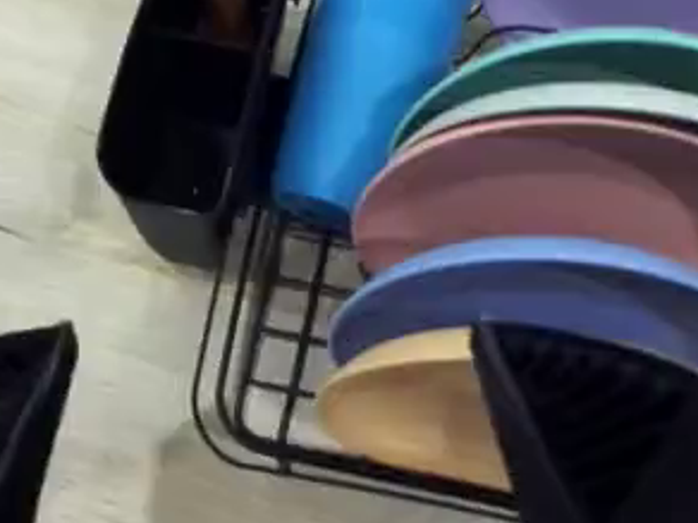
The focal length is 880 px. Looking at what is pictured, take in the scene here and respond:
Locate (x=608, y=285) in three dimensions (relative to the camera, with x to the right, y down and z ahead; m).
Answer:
(0.096, 0.009, 0.338)

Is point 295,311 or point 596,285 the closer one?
point 596,285

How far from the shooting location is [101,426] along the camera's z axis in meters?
0.422

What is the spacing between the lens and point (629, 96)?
0.303 metres

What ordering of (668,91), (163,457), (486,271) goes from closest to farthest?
1. (668,91)
2. (486,271)
3. (163,457)

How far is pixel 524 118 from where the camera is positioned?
1.030ft

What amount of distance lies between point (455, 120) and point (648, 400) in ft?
0.650

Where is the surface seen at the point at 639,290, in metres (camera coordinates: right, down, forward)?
(0.107, 0.011, 0.337)

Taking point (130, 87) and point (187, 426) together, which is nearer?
point (130, 87)

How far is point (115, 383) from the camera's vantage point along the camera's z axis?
0.429m

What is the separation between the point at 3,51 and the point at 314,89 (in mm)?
189

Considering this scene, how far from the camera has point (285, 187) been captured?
39.6cm

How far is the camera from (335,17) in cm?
40.6

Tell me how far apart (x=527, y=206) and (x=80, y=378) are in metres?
0.229

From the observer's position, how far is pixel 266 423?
43.2cm

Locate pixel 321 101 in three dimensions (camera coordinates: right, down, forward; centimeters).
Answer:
(-1.3, -7.3, 39.8)

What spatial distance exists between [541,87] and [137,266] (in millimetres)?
229

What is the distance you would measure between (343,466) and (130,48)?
0.217 m

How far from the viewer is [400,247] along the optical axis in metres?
0.417

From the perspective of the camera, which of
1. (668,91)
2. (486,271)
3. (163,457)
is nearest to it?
(668,91)

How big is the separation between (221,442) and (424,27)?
0.724 ft

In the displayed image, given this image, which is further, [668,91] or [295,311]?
[295,311]

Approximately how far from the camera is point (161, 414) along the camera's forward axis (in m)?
0.428
